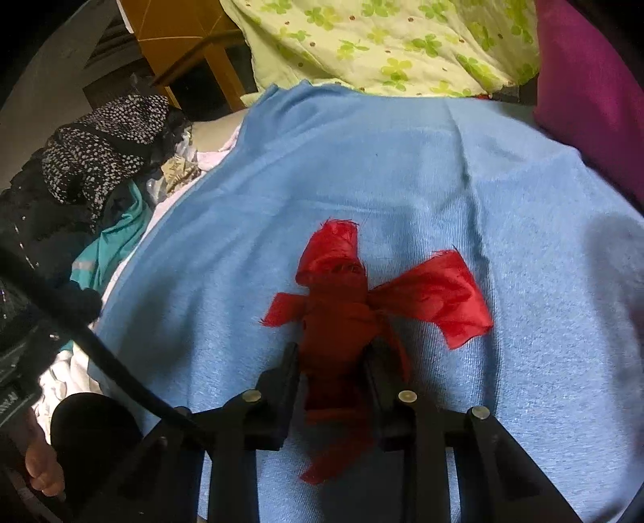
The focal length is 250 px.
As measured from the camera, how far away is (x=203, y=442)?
0.058 metres

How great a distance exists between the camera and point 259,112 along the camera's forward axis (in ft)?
1.590

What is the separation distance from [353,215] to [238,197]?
0.196m

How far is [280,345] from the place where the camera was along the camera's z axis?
0.166 m

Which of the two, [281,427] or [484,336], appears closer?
[281,427]

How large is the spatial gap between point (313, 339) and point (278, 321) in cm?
7.3

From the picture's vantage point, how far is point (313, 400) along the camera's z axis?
4.22 inches

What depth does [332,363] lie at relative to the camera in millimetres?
104

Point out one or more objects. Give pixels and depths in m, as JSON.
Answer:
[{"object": "red cloth scrap", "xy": [338, 306], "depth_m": 0.115}]

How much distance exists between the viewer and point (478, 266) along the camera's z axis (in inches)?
5.57

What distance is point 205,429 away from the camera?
0.063 meters

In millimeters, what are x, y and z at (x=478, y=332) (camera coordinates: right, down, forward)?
(83, 26, 115)

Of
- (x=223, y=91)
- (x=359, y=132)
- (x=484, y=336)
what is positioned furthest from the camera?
(x=223, y=91)

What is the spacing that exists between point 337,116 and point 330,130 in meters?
0.095

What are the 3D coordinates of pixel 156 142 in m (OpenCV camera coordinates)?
(-0.546, -0.456, 0.559)

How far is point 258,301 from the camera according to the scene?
19.8 centimetres

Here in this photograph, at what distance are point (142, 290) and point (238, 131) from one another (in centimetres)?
48.2

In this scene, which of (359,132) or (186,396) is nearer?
(186,396)
